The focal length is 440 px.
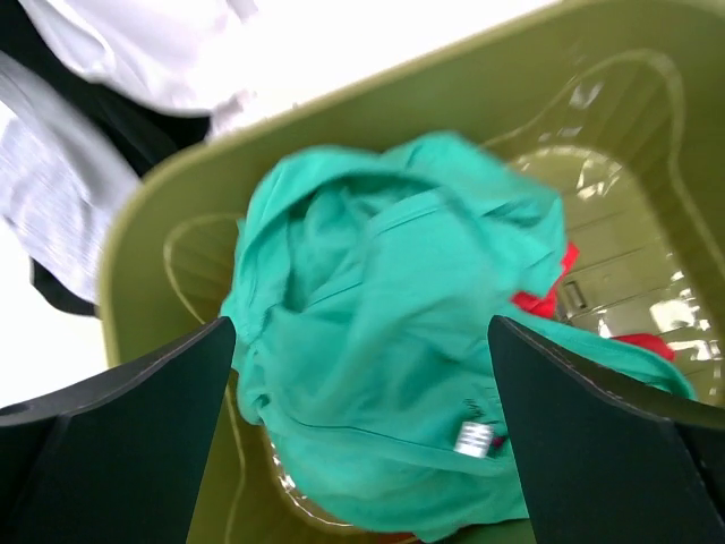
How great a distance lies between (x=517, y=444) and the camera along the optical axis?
0.126 m

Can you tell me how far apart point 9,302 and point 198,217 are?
32.6 centimetres

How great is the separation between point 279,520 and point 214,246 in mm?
205

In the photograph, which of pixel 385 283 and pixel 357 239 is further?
pixel 357 239

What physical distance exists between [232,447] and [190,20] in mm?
399

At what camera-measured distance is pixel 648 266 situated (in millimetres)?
334

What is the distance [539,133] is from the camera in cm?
34.5

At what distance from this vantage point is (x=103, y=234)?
416mm

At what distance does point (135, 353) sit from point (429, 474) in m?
0.183

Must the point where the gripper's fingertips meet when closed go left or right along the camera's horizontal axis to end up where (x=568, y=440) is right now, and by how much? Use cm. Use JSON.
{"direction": "right", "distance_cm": 4.5}

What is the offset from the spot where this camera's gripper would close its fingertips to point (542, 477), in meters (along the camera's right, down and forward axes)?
(0.045, 0.032, -0.041)

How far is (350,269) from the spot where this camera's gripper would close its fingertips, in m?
0.080

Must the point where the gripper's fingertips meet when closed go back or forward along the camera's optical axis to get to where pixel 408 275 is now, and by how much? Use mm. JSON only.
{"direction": "forward", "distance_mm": 66}

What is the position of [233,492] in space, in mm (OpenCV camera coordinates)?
(-88, 144, 295)

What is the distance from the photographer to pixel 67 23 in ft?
0.951

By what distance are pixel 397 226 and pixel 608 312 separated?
0.680 ft

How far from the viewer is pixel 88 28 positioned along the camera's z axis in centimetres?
29.4

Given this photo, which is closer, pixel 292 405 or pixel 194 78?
pixel 292 405

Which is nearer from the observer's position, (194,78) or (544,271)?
(544,271)

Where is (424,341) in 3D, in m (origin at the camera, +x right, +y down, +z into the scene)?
(0.030, 0.032, 0.221)

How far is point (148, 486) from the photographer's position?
0.305 ft

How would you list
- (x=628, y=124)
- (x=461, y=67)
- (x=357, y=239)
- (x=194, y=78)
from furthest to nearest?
(x=194, y=78), (x=628, y=124), (x=461, y=67), (x=357, y=239)

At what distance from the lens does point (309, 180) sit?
241mm

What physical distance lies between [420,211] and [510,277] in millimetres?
56

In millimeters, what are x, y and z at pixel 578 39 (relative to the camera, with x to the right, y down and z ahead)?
(128, -143, 262)

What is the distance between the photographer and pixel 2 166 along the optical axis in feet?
1.720

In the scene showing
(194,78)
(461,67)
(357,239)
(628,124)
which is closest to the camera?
(357,239)
